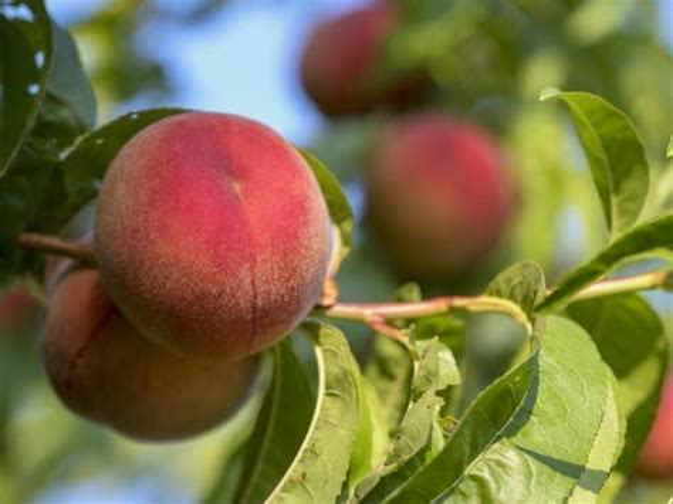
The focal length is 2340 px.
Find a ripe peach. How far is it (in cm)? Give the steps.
Pixel: (213, 234)
Edges: (168, 118), (256, 351)
Span in pixels = √((256 − 168)² + (351 − 118)²) = 249 px
Actual span ≈ 6.8 cm
Depth = focal length × actual span / span in pixels = 2340 × 6.8 / 249 = 63.9 cm
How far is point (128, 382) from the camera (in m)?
0.68
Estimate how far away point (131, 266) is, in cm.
63.5
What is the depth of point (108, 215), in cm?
64.5
